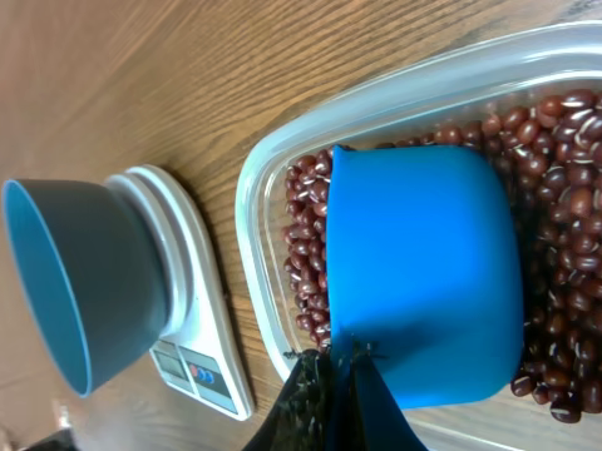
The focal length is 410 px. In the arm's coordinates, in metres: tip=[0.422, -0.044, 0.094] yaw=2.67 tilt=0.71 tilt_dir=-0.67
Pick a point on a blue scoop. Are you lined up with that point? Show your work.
Blue scoop: pixel (427, 288)
Going straight down, the gripper lands at: (376, 350)
Gap right in the image ≈ 0.007 m
Gap up in the image ≈ 0.016 m
Image right, in the arm's axes = (cos(yaw), sin(yaw)) = (cos(2.67), sin(2.67)) = (-0.891, 0.454)
Image up, in the arm's axes = (-sin(yaw), cos(yaw)) = (-0.454, -0.891)
Move = gap right × image right + gap up × image up = 0.007 × (-0.891, 0.454) + 0.016 × (-0.454, -0.891) = (-0.014, -0.011) m
Goal = tip + move = (0.422, -0.044) + (-0.014, -0.011) = (0.408, -0.055) m
Distance to move = √((-0.014)² + (-0.011)²) = 0.018 m
Lined up (within 0.02 m)? 0.018 < 0.02, so yes
